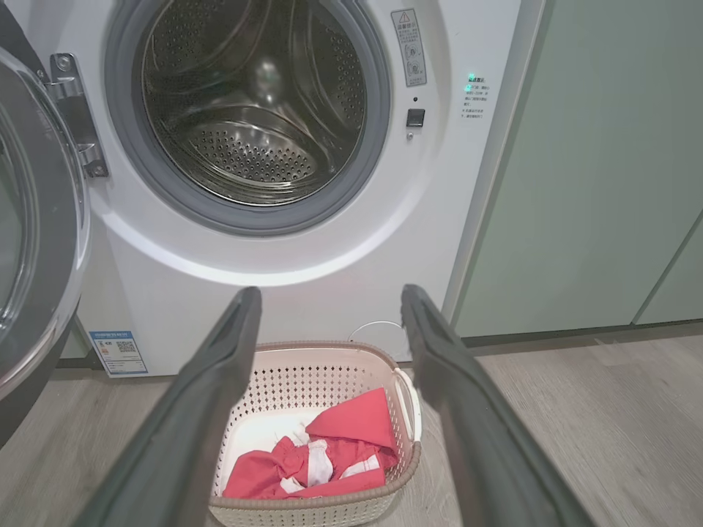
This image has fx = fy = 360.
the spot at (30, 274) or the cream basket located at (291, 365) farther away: The cream basket located at (291, 365).
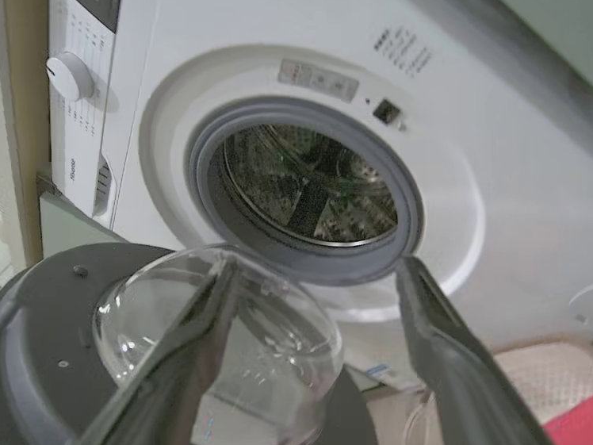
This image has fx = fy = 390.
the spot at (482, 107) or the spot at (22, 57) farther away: The spot at (22, 57).
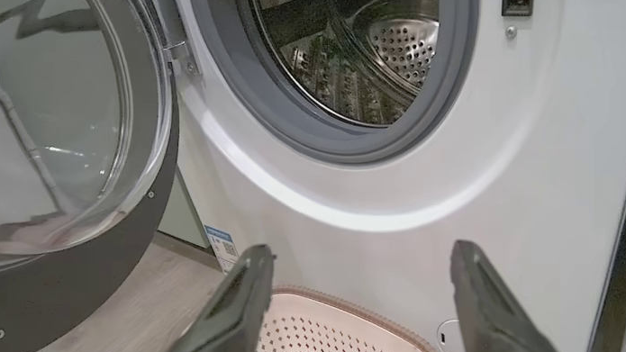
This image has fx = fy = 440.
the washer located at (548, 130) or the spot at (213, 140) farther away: The spot at (213, 140).
